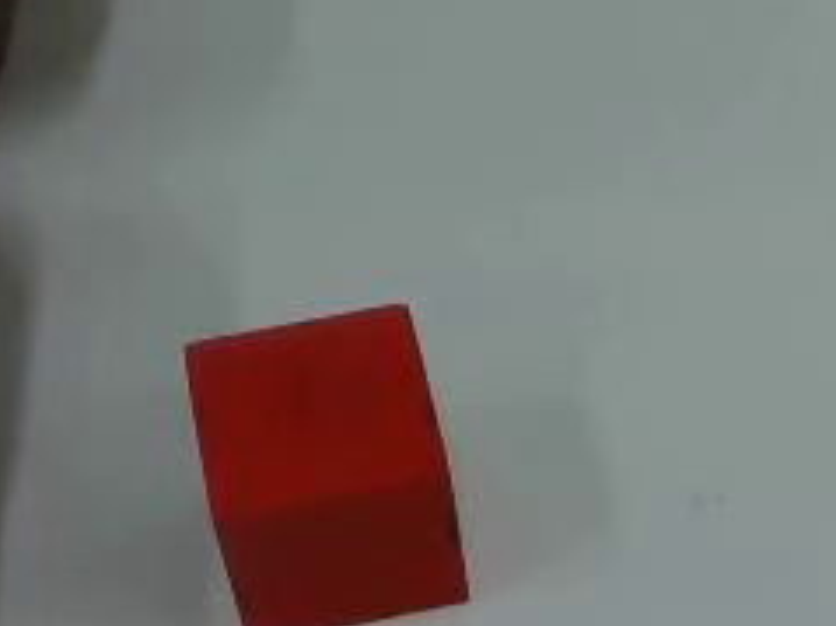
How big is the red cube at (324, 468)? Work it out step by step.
Physical size ≈ 6.5 cm
Opposite edges: (296, 325), (355, 620)
Size in the image = √((355 − 296)² + (620 − 325)²) = 301 px
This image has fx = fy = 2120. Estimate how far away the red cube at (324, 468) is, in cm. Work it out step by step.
Depth = focal length × physical size / size in the image = 2120 × 6.5 / 301 = 45.8 cm
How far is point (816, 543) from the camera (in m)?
0.479
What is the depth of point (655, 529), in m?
0.483
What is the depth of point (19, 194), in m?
0.555
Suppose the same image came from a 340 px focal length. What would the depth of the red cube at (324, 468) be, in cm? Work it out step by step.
Depth = focal length × physical size / size in the image = 340 × 6.5 / 301 = 7.3 cm
